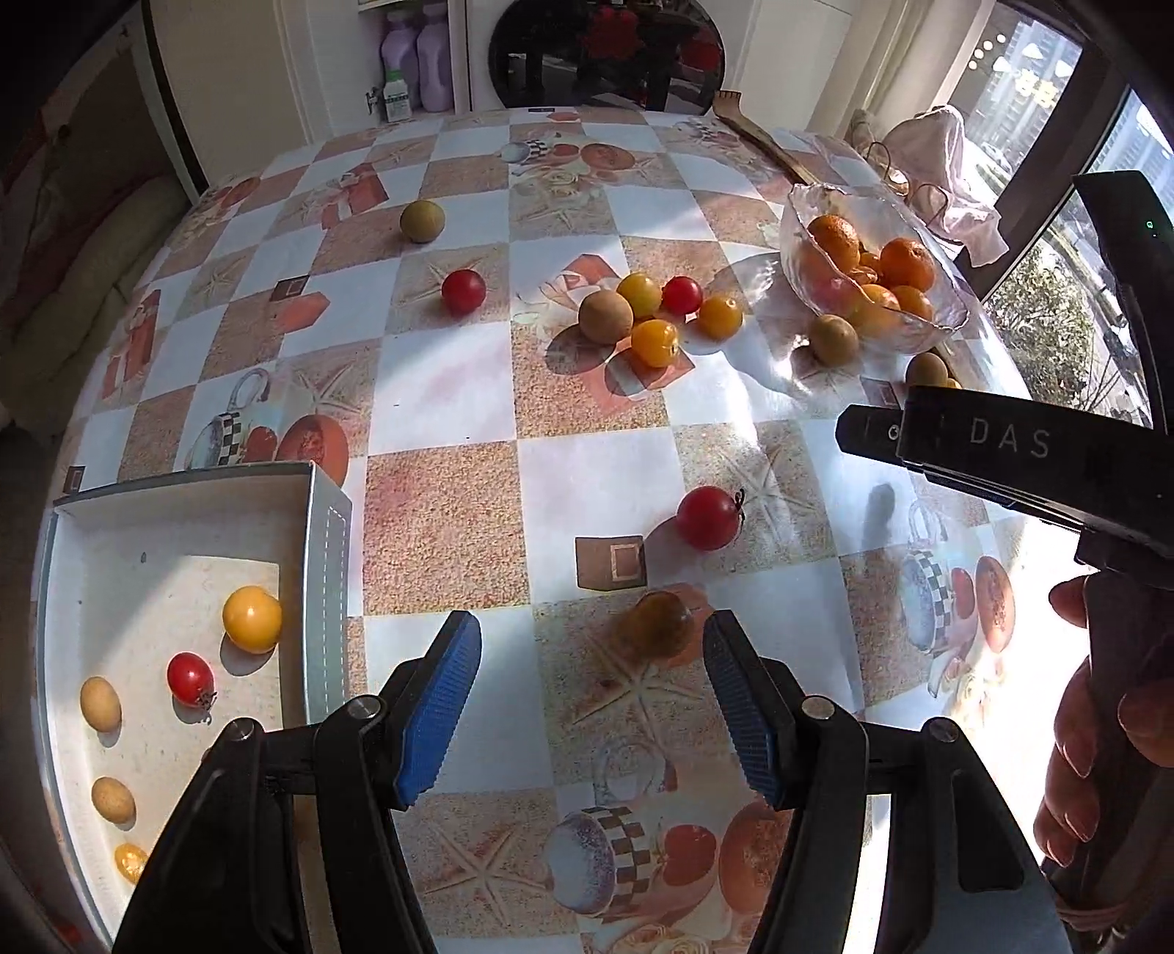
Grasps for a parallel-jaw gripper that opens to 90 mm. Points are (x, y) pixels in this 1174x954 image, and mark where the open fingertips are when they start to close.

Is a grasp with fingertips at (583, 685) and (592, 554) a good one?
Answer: No

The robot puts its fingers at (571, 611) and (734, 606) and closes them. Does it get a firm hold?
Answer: Yes

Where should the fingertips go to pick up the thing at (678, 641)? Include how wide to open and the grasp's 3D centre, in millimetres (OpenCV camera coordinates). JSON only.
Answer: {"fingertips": [[631, 570], [682, 683]], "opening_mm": 44, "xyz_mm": [23, 44, 153]}

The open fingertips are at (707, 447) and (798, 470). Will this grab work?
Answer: No

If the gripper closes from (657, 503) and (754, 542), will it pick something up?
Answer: Yes

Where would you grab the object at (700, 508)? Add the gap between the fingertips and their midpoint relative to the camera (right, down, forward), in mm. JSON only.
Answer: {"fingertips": [[660, 484], [745, 566]], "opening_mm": 45, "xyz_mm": [42, 9, 167]}

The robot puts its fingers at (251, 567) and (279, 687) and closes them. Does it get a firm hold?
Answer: Yes

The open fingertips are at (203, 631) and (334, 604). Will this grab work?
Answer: No

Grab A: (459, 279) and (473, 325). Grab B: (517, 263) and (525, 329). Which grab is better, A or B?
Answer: A

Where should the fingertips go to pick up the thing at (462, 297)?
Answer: [[438, 275], [497, 330]]

